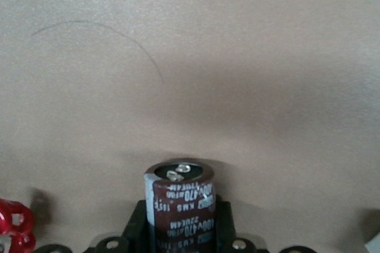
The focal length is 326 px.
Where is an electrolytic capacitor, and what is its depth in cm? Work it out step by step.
Position in the image: (181, 226)
Edges: (149, 234), (215, 230)
Size in the image = √((215 − 149)² + (234 − 230)²) = 66 px
Physical size ≈ 2.7 cm
Depth = focal length × physical size ÷ size in the image = 326 × 2.7 ÷ 66 = 13.3 cm
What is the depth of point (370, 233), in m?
0.16
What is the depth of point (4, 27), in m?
0.15
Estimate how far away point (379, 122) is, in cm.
15.0
